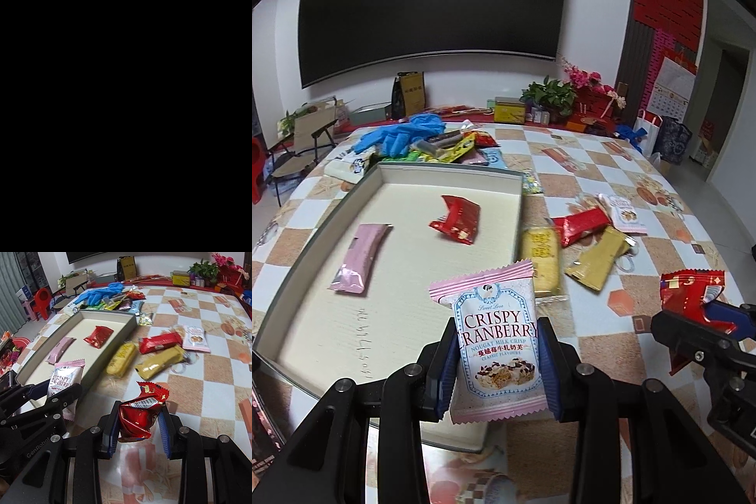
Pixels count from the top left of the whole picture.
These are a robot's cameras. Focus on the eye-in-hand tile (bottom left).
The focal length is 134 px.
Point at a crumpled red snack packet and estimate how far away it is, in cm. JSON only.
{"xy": [140, 414], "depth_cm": 9.6}
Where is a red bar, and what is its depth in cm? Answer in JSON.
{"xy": [160, 342], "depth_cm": 25.3}
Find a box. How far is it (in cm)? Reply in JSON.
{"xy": [108, 349], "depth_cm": 24.1}
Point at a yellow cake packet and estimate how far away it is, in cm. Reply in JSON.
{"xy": [121, 359], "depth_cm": 23.5}
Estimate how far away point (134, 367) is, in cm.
24.7
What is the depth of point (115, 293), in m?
0.445
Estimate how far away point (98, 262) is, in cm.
134.9
